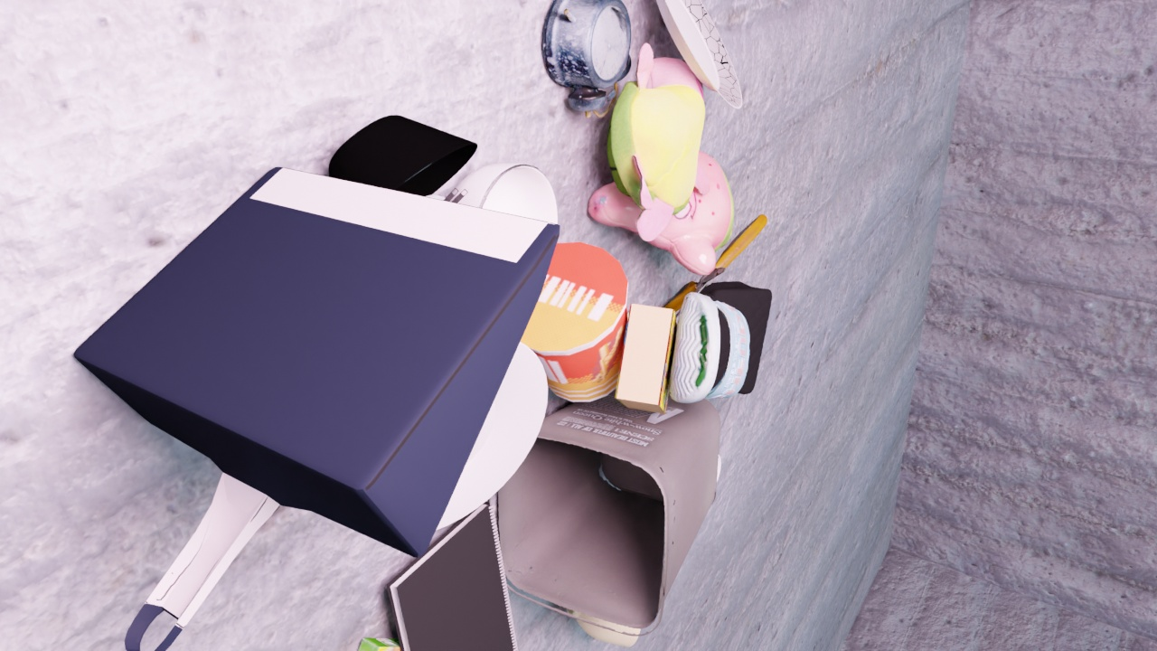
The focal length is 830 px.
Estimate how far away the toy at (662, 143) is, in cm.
85.0
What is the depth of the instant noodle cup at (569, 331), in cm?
81.4
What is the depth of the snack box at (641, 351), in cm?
81.3
